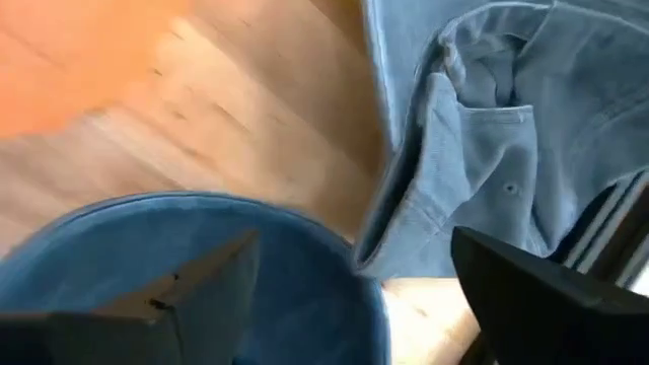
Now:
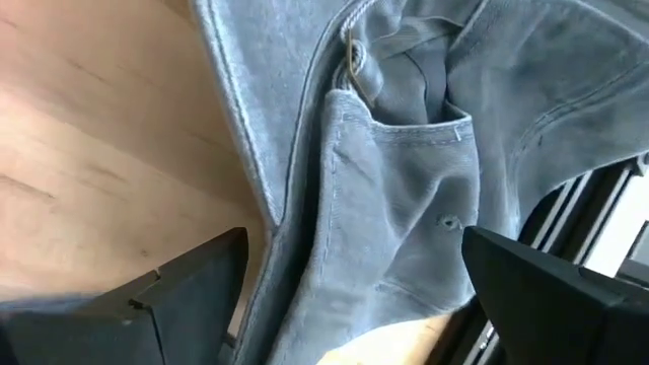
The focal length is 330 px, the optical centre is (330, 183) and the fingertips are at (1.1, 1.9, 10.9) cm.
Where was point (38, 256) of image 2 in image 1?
[234, 168]
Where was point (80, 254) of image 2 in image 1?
[254, 171]
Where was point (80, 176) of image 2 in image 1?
[265, 121]
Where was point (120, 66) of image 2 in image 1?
[298, 57]
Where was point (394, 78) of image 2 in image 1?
[472, 79]
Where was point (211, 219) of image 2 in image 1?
[332, 164]
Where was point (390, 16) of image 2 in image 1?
[473, 30]
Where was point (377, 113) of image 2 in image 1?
[460, 94]
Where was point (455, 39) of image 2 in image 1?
[521, 50]
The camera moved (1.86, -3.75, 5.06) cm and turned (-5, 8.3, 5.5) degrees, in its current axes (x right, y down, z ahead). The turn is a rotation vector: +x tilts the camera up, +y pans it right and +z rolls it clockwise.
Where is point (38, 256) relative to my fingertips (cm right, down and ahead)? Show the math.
In image 1: (234, 168)
Lens distortion: small
Without the rotation = (234, 168) rotated by (5, -8.3, -5.5) degrees = (176, 150)
Shift in x = 176 − 38 = 138 px
Pixels from centre = 176 − 330 = -154 px
Depth = (focal length × move right − pixels from centre × move ahead) / shift = (330 × 1.86 − (-154) × 5.06) / 138 = (613.8 − (-779.24)) / 138 = 1393.04 / 138 = 10.1 cm
Right of the camera ≈ -9.1 cm
Down from the camera ≈ 2.3 cm
From the fingertips = (right, down, depth) − fingertips = (-9.1, 2.3, 10.1) − (1.1, 1.9, 10.9) = (-10.2, 0.4, -0.8) cm
If I closed now, would that point be between the fingertips? no
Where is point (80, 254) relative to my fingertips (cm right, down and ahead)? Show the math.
In image 1: (254, 171)
Lens distortion: small
Without the rotation = (254, 171) rotated by (5, -8.3, -5.5) degrees = (199, 151)
Shift in x = 199 − 80 = 119 px
Pixels from centre = 199 − 330 = -131 px
Depth = (focal length × move right − pixels from centre × move ahead) / shift = (330 × 1.86 − (-131) × 5.06) / 119 = (613.8 − (-662.86)) / 119 = 1276.66 / 119 = 10.7 cm
Right of the camera = (x − centre x) × depth / focal length = (80 − 330) × 10.7 / 330 = -8.1 cm
Down from the camera = (y − centre y) × depth / focal length = (254 − 183) × 10.7 / 330 = 2.3 cm
From the fingertips = (right, down, depth) − fingertips = (-8.1, 2.3, 10.7) − (1.1, 1.9, 10.9) = (-9.2, 0.4, -0.2) cm
If I closed now, would that point be between the fingertips? no
